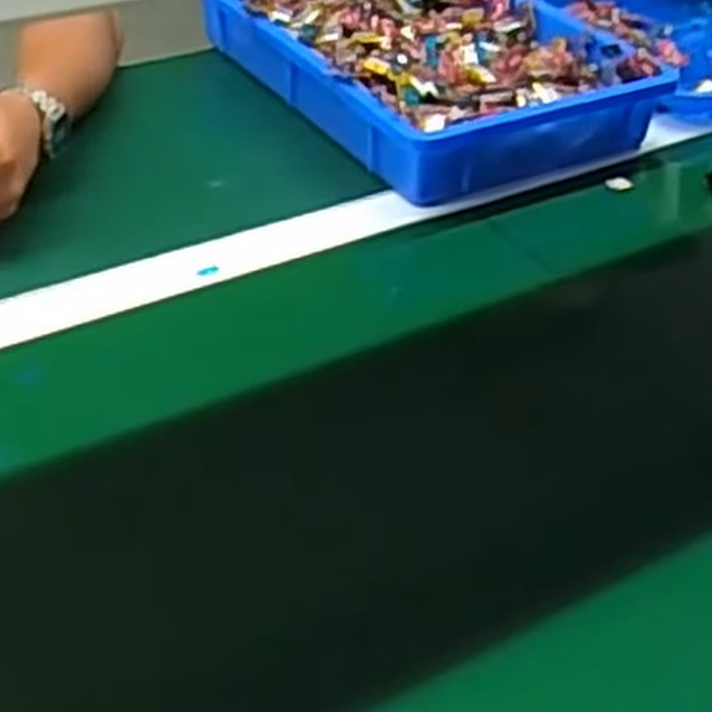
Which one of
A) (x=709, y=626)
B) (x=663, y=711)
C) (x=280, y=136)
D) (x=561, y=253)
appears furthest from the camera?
(x=280, y=136)

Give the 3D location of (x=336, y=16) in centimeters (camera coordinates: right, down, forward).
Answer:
(-1.6, -27.7, 91.0)

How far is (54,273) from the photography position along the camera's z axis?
0.72 meters

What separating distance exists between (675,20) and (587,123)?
12.57 inches

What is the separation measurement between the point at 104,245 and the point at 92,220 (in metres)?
0.03

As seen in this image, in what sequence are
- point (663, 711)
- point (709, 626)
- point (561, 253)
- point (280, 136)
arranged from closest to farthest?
1. point (663, 711)
2. point (709, 626)
3. point (561, 253)
4. point (280, 136)

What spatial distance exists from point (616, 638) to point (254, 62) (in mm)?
595

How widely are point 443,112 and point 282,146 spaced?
0.14 meters

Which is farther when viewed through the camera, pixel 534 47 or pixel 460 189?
pixel 534 47

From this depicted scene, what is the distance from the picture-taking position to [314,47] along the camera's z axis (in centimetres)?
86.8

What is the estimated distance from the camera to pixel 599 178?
2.826 ft

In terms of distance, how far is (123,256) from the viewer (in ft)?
2.42

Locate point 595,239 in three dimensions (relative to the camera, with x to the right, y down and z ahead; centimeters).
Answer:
(16.7, -8.2, 79.6)

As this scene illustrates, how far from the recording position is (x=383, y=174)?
0.80m

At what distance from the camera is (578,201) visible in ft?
2.75

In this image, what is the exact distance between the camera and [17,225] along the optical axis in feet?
2.47

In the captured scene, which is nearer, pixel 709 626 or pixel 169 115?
pixel 709 626

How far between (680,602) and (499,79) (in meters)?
0.45

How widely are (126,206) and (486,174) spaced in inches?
10.01

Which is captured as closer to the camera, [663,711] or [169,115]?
[663,711]

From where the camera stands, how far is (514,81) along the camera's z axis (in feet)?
2.80

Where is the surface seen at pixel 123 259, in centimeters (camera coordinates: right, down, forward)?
(-15.3, -6.4, 73.6)

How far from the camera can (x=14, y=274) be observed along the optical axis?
2.340ft
